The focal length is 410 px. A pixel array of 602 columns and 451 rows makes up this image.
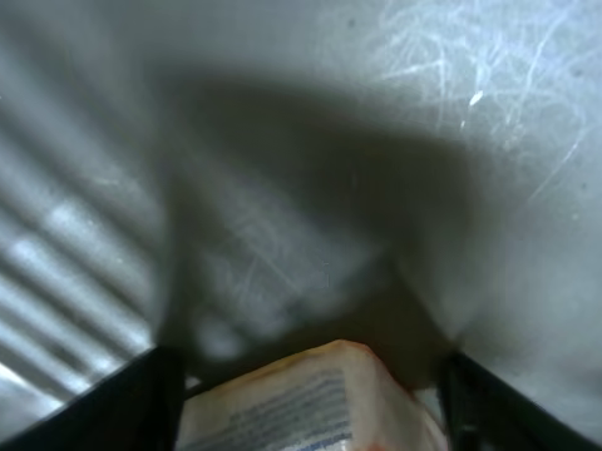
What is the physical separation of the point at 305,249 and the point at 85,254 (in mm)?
44

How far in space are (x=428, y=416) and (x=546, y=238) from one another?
5.3cm

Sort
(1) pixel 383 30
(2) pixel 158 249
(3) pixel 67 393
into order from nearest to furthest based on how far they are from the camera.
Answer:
(1) pixel 383 30 → (2) pixel 158 249 → (3) pixel 67 393

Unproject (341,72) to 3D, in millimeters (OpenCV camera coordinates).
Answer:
(6, -24, 64)

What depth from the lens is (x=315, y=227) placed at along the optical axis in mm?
78

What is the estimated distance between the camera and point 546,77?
0.063 metres

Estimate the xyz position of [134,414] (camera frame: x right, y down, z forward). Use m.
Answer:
(-0.031, 0.035, 0.075)

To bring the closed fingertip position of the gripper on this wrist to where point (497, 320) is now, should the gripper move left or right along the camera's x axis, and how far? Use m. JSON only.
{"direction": "right", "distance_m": 0.043}

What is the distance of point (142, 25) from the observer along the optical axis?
2.40 inches

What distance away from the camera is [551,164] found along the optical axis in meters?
0.070

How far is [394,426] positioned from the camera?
0.255 feet

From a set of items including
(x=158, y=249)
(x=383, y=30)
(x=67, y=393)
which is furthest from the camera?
(x=67, y=393)

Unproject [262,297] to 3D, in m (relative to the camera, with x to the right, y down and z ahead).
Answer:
(-0.008, 0.015, 0.087)

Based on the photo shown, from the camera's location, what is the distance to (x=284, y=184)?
0.074 metres

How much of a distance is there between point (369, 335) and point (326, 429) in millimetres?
25

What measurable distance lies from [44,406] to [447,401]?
103mm

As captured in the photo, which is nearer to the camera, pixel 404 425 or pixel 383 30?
pixel 383 30

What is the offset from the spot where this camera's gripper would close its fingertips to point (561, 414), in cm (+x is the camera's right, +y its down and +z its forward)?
(6.6, 1.4, 0.7)

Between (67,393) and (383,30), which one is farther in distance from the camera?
(67,393)

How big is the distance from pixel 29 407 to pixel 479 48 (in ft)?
0.421

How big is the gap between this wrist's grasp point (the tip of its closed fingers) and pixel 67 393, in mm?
62

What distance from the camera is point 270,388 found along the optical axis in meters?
0.085

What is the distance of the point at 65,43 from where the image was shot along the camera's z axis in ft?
0.205

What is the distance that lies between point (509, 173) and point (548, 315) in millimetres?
37

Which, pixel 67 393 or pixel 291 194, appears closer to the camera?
pixel 291 194

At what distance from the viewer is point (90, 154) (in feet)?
0.235
